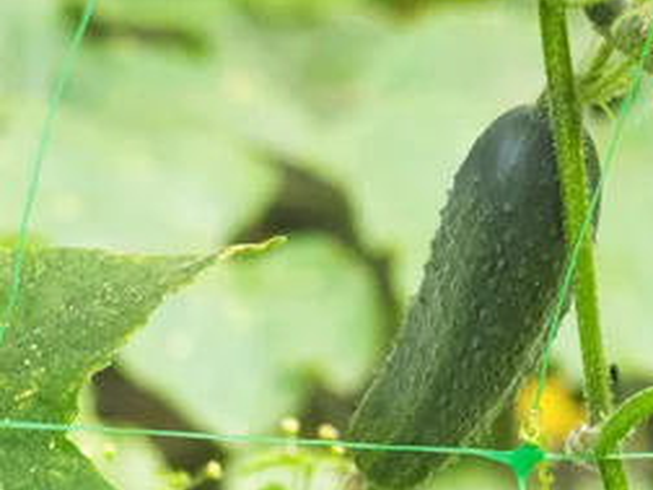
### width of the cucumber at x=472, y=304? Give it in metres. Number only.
0.033

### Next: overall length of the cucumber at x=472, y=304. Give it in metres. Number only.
0.099

